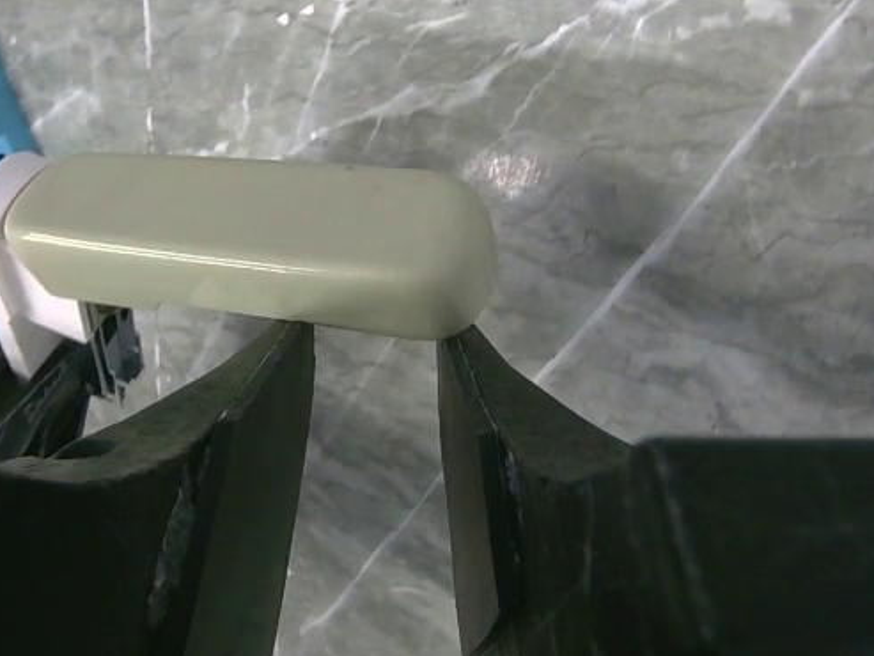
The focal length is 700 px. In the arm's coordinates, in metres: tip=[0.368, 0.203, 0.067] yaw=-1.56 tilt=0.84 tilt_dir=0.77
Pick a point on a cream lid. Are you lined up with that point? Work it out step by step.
Cream lid: pixel (243, 238)
Spot straight below the gripper: (497, 258)
Offset right in the image ≈ -0.010 m
Offset up in the image ≈ 0.023 m
Image right, in the arm's axes = (cos(yaw), sin(yaw)) = (cos(-1.56), sin(-1.56)) = (0.011, -1.000)
Image up, in the arm's axes = (-sin(yaw), cos(yaw)) = (1.000, 0.011)
Move = offset right × image right + offset up × image up = -0.010 × (0.011, -1.000) + 0.023 × (1.000, 0.011) = (0.023, 0.010) m
Target = tip + move = (0.368, 0.203) + (0.023, 0.010) = (0.391, 0.213) m
Length of the move = √(0.023² + 0.010²) = 0.025 m
Lined up (within 0.02 m)? 0.025 ≥ 0.02, so no
